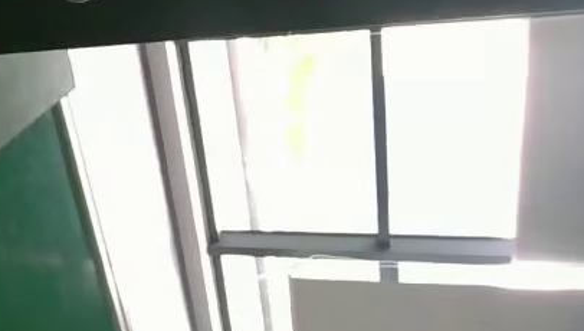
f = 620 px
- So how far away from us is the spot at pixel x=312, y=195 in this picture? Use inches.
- I'd say 95 inches.
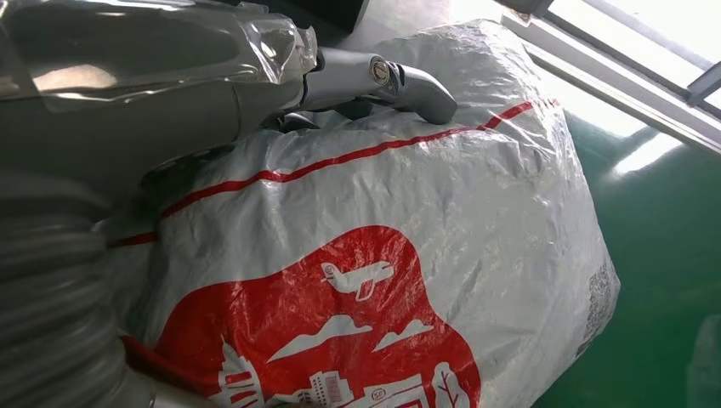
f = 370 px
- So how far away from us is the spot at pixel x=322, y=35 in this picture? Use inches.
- I'd say 11 inches.
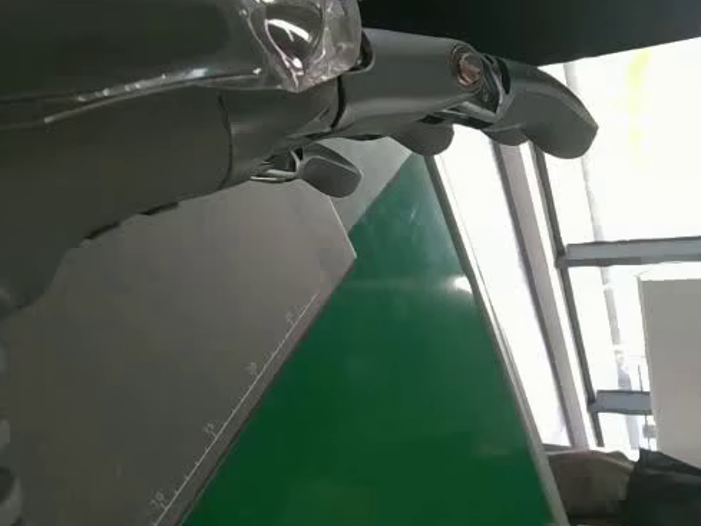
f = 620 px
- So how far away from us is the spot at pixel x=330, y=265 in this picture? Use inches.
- I'd say 18 inches.
